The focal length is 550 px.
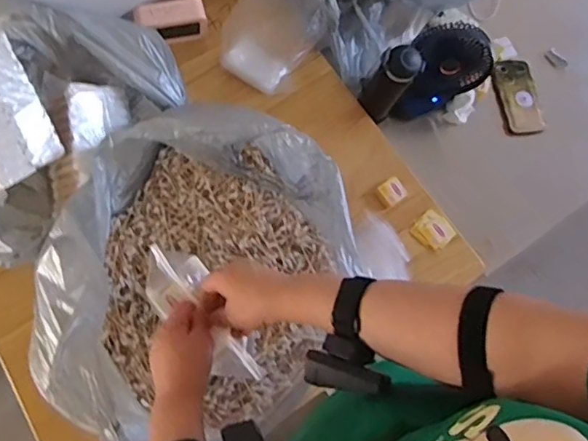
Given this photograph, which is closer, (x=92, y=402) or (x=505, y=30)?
(x=92, y=402)

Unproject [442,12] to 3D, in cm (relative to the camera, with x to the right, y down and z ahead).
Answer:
(33.2, -47.4, 124.0)

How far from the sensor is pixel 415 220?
1064mm

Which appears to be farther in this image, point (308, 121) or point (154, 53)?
point (308, 121)

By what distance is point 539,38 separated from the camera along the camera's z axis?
1.469 metres

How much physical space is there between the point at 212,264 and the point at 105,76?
0.364 meters

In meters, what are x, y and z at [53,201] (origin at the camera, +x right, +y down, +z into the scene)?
(-0.386, -0.031, 0.851)

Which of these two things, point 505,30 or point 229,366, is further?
point 505,30

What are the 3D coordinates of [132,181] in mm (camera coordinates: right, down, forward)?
(-257, -63, 849)

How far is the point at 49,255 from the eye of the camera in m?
0.747

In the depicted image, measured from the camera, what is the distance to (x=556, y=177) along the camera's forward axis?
1577mm

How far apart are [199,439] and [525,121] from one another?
3.263ft

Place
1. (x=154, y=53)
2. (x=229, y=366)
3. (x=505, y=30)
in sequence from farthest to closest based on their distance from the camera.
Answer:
(x=505, y=30)
(x=154, y=53)
(x=229, y=366)

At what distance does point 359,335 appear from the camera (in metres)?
0.508

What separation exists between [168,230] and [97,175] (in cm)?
15.5

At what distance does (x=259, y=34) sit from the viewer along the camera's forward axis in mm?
1055

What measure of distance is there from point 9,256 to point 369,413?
1.784 ft

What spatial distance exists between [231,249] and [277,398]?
0.231 meters

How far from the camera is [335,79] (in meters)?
1.118

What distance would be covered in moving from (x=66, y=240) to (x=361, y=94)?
64.2 cm

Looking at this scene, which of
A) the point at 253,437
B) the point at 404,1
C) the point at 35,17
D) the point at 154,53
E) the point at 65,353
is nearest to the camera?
the point at 253,437

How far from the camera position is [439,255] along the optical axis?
41.37 inches

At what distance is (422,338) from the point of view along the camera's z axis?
1.539 ft
